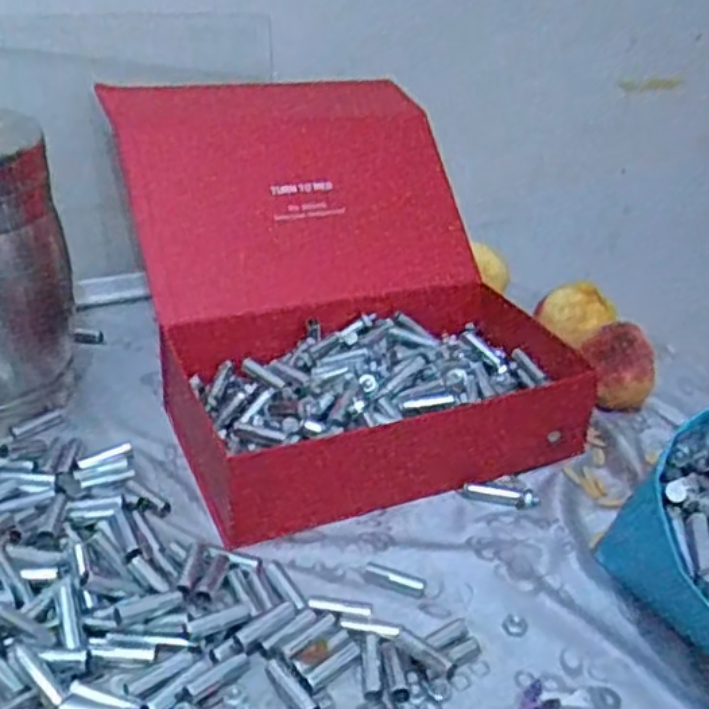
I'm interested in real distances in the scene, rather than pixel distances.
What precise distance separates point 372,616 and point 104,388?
0.331 m

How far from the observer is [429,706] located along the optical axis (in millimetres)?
447

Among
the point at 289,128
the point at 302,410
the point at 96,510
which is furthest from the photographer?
the point at 289,128

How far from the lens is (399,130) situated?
2.549ft

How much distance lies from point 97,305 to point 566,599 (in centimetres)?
53.1

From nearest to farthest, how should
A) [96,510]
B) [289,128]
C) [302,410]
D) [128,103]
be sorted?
[96,510] → [302,410] → [128,103] → [289,128]

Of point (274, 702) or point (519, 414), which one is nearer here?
point (274, 702)

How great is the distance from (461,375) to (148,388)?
0.875ft

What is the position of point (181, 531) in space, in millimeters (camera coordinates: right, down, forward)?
(-115, 118, 547)

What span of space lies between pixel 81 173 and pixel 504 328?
0.448 meters

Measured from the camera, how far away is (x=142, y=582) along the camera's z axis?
1.610 feet

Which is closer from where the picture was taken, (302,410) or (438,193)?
(302,410)

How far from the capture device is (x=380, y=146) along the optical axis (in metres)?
0.764

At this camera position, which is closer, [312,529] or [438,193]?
[312,529]

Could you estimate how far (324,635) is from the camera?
0.474 m

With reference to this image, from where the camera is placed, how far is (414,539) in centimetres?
56.2

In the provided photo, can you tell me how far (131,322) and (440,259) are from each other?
0.991 feet

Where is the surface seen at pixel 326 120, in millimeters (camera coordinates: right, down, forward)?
(-26, -217, 765)

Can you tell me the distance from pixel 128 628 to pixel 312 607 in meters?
0.106

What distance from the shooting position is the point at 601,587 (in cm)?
53.3

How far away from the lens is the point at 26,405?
0.665m

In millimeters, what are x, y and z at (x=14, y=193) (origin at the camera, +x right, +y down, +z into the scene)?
(-241, -114, 587)

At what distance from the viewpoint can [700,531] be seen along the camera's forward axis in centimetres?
45.5
